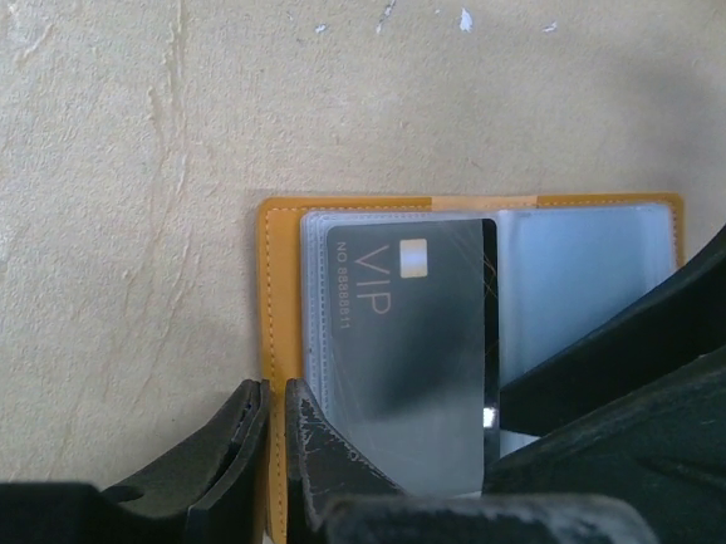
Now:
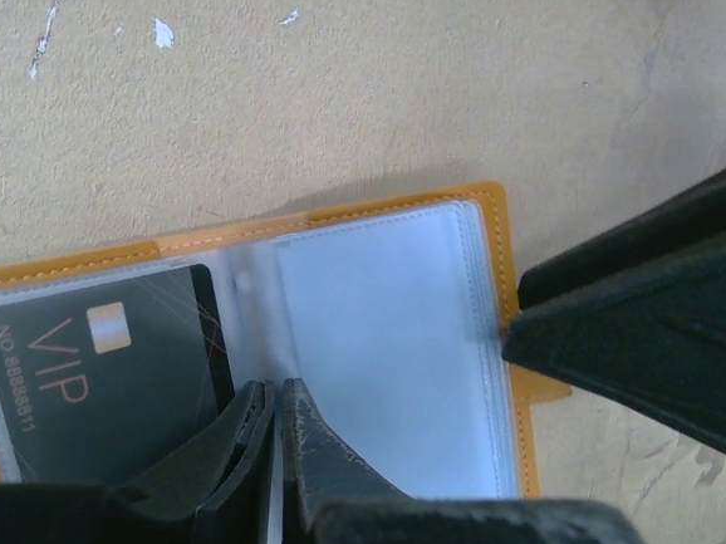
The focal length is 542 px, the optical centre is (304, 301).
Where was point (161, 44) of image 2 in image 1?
[463, 28]
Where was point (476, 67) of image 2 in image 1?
[673, 94]
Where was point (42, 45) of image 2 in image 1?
[387, 11]
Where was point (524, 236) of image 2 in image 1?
[689, 242]
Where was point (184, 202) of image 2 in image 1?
[457, 151]
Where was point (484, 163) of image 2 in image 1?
[668, 174]
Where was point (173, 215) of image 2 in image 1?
[449, 159]
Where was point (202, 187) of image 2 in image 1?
[472, 143]
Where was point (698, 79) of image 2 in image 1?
out of view
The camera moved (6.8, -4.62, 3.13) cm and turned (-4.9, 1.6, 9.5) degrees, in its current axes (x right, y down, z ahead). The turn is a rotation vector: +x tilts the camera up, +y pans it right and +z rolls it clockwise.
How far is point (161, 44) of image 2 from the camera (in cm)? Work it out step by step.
Same point in image 1: (463, 28)
Lens distortion: small
Without the rotation = (463, 28) rotated by (4.9, -1.6, -9.5) degrees = (401, -53)
Shift in x = 401 - 161 = 240 px
Pixels from centre = 401 - 304 = 97 px
Depth = (focal length × move right - pixels from centre × move ahead) / shift = (542 × 6.8 - 97 × 3.13) / 240 = (3685.6 - 303.61) / 240 = 3381.99 / 240 = 14.1 cm
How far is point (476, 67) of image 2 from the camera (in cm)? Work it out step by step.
Same point in image 1: (673, 94)
Lens distortion: small
Without the rotation = (673, 94) rotated by (4.9, -1.6, -9.5) degrees = (622, -16)
Shift in x = 622 - 476 = 146 px
Pixels from centre = 622 - 304 = 318 px
Depth = (focal length × move right - pixels from centre × move ahead) / shift = (542 × 6.8 - 318 × 3.13) / 146 = (3685.6 - 995.34) / 146 = 2690.26 / 146 = 18.4 cm
